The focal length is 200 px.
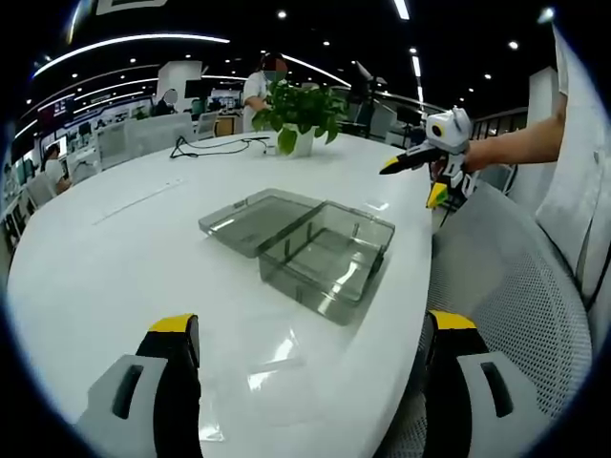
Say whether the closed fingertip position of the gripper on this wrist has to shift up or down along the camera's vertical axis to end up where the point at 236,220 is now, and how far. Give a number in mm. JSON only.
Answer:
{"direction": "up", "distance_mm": 69}

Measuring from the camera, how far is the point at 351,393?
0.410 ft

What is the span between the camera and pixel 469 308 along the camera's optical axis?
0.558 feet

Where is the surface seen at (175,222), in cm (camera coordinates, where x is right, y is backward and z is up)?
(-23.6, -29.7, 0.9)

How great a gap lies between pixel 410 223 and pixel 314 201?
0.719 ft

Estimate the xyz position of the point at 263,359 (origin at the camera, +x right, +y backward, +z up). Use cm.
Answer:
(-4.0, -14.7, -11.5)

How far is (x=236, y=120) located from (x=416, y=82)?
4.727 m

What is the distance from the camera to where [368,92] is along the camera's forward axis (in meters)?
1.867

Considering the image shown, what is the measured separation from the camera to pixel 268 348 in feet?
0.512

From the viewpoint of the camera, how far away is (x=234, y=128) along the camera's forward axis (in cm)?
412.5

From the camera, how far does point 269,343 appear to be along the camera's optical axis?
16.1cm

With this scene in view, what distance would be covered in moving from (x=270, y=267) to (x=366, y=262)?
0.461ft

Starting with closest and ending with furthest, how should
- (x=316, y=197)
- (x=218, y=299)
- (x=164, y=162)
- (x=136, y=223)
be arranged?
1. (x=218, y=299)
2. (x=136, y=223)
3. (x=316, y=197)
4. (x=164, y=162)

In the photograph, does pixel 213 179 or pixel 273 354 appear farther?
pixel 213 179

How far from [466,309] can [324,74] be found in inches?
235.77

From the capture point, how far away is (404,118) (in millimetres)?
4354

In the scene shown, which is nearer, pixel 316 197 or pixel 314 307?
pixel 314 307

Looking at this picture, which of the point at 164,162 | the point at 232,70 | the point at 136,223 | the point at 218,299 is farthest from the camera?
the point at 232,70

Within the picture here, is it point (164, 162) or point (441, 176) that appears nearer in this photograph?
point (441, 176)

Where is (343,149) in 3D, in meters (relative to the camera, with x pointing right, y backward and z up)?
(0.183, -1.032, 0.431)

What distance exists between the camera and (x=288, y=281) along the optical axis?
19.2 cm

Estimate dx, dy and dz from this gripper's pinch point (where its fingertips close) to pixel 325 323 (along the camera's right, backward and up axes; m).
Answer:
(0.012, -0.071, -0.038)

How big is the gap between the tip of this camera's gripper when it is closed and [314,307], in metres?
0.085

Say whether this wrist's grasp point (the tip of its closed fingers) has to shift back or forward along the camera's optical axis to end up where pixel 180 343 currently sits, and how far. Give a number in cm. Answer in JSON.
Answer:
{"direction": "back", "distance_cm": 5.0}

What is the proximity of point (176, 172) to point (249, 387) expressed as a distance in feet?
2.027

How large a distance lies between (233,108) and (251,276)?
18.130 ft

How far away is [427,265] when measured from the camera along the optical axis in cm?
28.0
